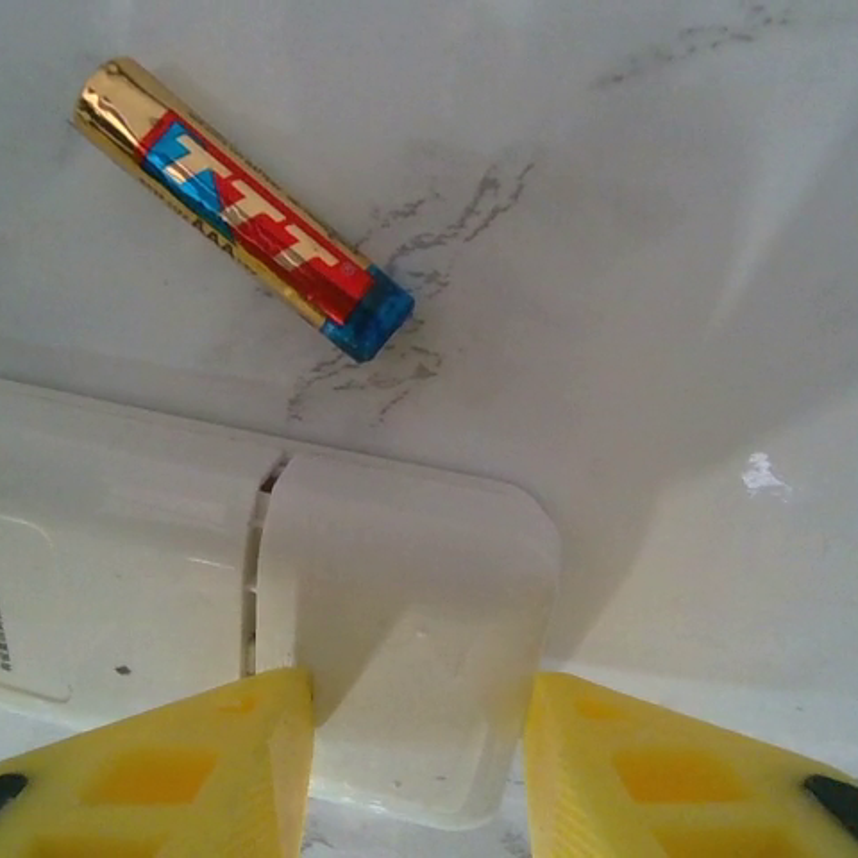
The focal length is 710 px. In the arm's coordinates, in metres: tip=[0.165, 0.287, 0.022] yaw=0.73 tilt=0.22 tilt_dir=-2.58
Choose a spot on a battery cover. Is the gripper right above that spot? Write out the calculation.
Battery cover: pixel (406, 608)
Spot straight below the gripper: (417, 706)
Offset right in the picture ≈ -0.001 m
Offset up in the picture ≈ 0.016 m
Picture right, in the arm's axes = (cos(yaw), sin(yaw)) = (cos(0.73), sin(0.73)) = (0.745, 0.667)
Picture up, in the arm's axes = (-sin(yaw), cos(yaw)) = (-0.667, 0.745)
Move = offset right · picture right + offset up · picture up = -0.001 · (0.745, 0.667) + 0.016 · (-0.667, 0.745) = (-0.011, 0.011) m
Goal = tip + move = (0.165, 0.287) + (-0.011, 0.011) = (0.154, 0.298) m
Length of the move = √((-0.011)² + 0.011²) = 0.016 m
Lined up (within 0.02 m)? 0.016 < 0.02, so yes
